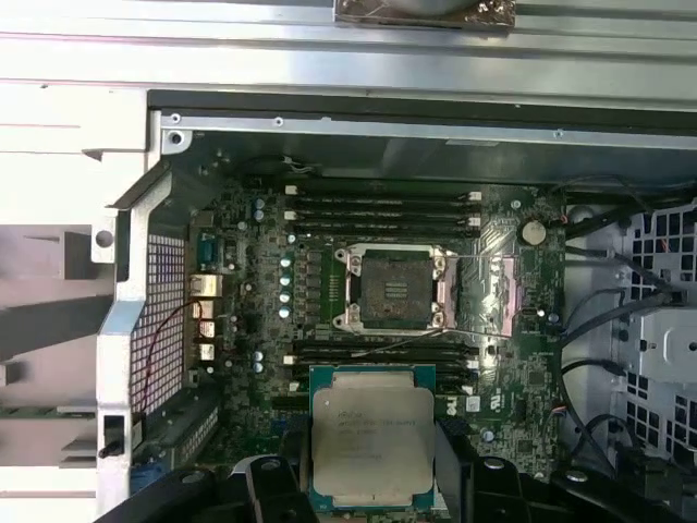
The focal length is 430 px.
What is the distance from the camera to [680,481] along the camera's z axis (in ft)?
0.974

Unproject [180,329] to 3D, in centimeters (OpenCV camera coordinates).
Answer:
(-12.2, 4.5, 31.5)

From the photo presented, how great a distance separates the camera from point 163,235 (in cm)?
28.1

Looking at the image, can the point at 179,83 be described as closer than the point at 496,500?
No

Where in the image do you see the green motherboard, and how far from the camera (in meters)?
[252, 328], 0.359 meters

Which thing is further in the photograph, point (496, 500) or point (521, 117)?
point (521, 117)

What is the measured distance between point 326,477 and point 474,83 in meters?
0.356

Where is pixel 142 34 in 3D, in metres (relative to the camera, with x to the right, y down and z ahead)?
(-0.180, -0.206, 0.376)

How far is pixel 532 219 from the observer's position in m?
0.361

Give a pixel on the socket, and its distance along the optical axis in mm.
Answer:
(392,288), 360 mm

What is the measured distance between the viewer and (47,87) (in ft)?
1.224

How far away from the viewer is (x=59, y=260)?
1.083ft

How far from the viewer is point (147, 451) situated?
0.241m

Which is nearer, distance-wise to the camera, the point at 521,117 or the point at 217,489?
the point at 217,489

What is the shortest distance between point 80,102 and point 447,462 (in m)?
0.413

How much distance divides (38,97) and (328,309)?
0.314 m

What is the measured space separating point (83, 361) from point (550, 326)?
400 mm

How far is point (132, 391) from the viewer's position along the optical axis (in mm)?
213

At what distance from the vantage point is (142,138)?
0.207 metres
